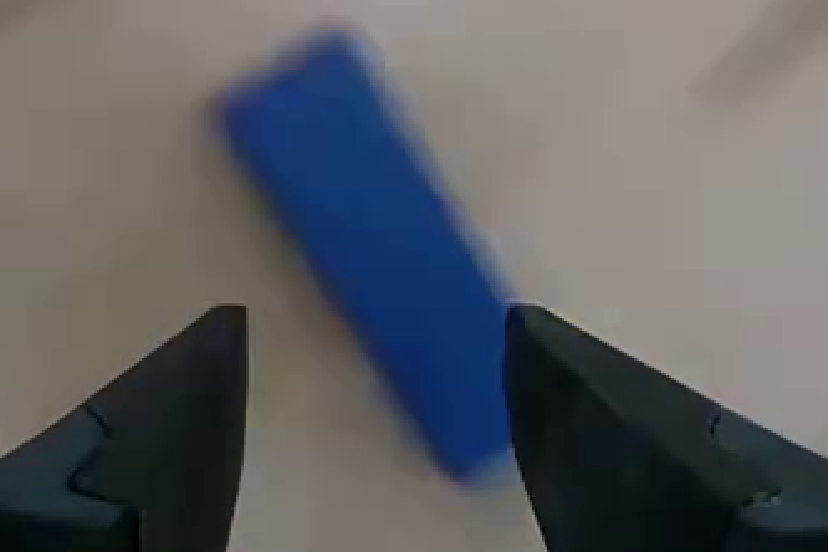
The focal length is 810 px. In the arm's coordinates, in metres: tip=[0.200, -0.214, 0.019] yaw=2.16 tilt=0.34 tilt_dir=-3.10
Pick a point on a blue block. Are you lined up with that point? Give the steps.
Blue block: pixel (324, 147)
Going straight down, the gripper lands at: (353, 319)
Offset right in the image ≈ -0.005 m
Offset up in the image ≈ 0.026 m
Image right, in the arm's axes = (cos(yaw), sin(yaw)) = (cos(2.16), sin(2.16)) = (-0.556, 0.831)
Image up, in the arm's axes = (-sin(yaw), cos(yaw)) = (-0.831, -0.556)
Move = offset right × image right + offset up × image up = -0.005 × (-0.556, 0.831) + 0.026 × (-0.831, -0.556) = (-0.019, -0.019) m
Goal = tip + move = (0.200, -0.214) + (-0.019, -0.019) = (0.181, -0.233) m
Length of the move = √((-0.019)² + (-0.019)²) = 0.027 m
Lined up (within 0.02 m)? 0.027 ≥ 0.02, so no
